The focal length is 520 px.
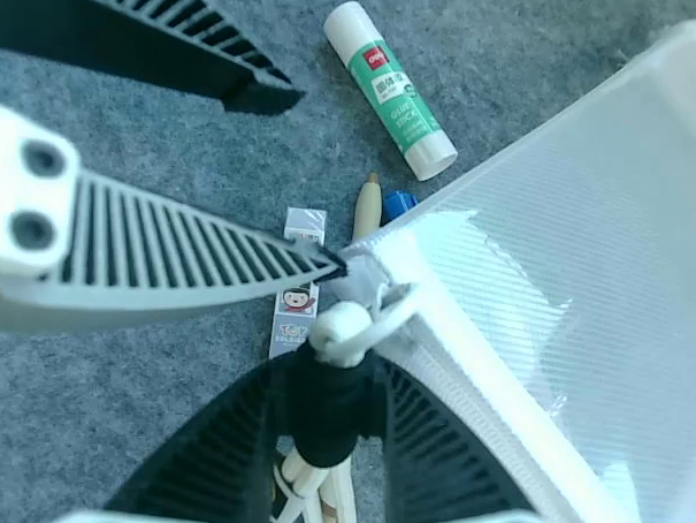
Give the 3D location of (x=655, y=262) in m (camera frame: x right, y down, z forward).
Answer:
(0.141, 0.000, 0.236)

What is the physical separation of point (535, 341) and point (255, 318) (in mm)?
116

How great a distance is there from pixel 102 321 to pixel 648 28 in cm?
30.0

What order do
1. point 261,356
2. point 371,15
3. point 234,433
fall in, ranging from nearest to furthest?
point 234,433, point 261,356, point 371,15

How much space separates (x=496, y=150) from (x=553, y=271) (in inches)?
2.42

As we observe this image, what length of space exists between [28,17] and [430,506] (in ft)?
0.358

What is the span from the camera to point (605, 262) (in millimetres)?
232

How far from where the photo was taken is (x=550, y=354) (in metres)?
0.216

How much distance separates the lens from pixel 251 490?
0.085 metres

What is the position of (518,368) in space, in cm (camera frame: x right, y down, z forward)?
(7.0, 4.4, 21.1)

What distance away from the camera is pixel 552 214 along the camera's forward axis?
0.233m

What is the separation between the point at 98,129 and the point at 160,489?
0.589ft

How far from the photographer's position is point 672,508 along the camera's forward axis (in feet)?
0.684

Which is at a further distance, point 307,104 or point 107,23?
point 307,104

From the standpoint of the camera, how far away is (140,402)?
0.195 metres

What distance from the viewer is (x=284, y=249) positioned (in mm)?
112

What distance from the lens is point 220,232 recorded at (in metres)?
0.103

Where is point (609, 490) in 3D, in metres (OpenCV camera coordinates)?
(0.106, 0.092, 0.207)

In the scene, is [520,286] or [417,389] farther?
[520,286]

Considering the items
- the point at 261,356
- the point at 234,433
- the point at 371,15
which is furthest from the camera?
the point at 371,15

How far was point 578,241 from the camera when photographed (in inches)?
9.14

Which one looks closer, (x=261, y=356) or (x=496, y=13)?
(x=261, y=356)

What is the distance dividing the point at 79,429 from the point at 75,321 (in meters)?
0.135
